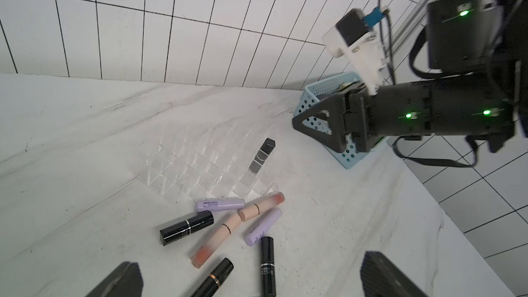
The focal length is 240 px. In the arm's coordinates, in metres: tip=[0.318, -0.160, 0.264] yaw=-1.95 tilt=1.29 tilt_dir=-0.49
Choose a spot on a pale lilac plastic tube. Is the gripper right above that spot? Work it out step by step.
Pale lilac plastic tube: pixel (257, 234)
Spot straight below the gripper: below the image
Gap right in the image ≈ 0.120 m
Gap up in the image ≈ 0.129 m
Image right, in the arm's axes = (cos(yaw), sin(yaw)) = (cos(-1.95), sin(-1.95)) = (-0.370, -0.929)
Image up, in the arm's axes = (-sin(yaw), cos(yaw)) = (0.929, -0.370)
Move = gap right · image right + gap up · image up = 0.120 · (-0.370, -0.929) + 0.129 · (0.929, -0.370) = (0.075, -0.159) m
Target = tip + move = (0.318, -0.160) + (0.075, -0.159) = (0.393, -0.319) m
Distance to move = √(0.075² + (-0.159)²) = 0.176 m
Lined up (within 0.02 m)? 0.176 ≥ 0.02, so no
